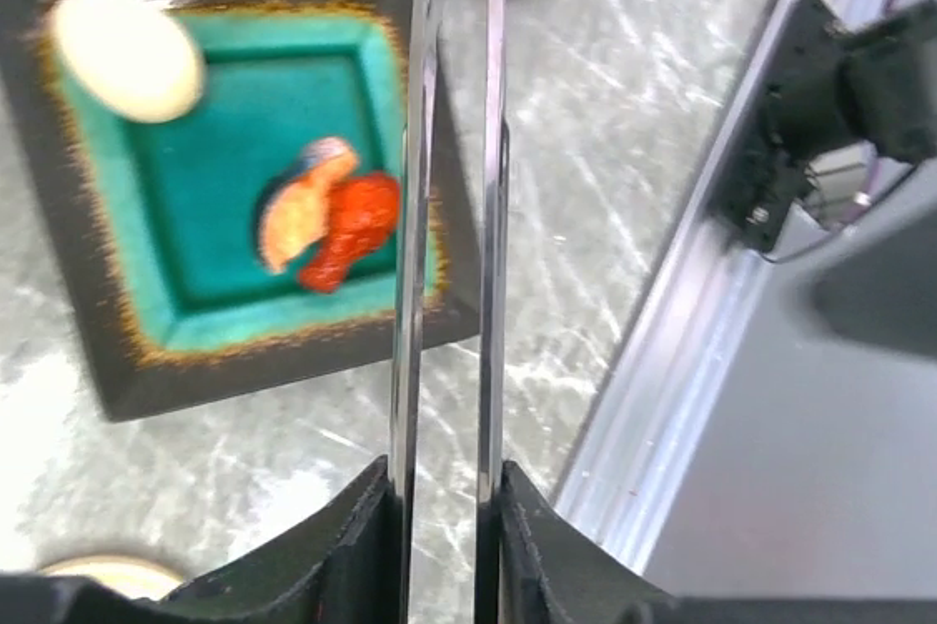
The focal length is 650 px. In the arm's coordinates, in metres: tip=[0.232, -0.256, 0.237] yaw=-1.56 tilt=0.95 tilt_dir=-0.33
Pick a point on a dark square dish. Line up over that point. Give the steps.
Dark square dish: at (102, 348)
Going straight down, the gripper lands at: (291, 420)
Offset right in the picture ~ -0.089 m
Offset up in the picture ~ 0.035 m
Picture right, in the arm's axes = (cos(yaw), sin(yaw)) = (cos(-1.56), sin(-1.56)) = (0.011, -1.000)
Picture up, in the arm's axes = (-sin(yaw), cos(yaw)) = (1.000, 0.011)
Move = offset right * picture right + offset up * picture up = -0.089 * (0.011, -1.000) + 0.035 * (1.000, 0.011) = (0.034, 0.089) m
Target = tip + move = (0.232, -0.256) + (0.034, 0.089) = (0.266, -0.167) m
Distance to move = sqrt(0.034**2 + 0.089**2) = 0.095 m
Lined up already (within 0.02 m)? 0.095 >= 0.02, so no
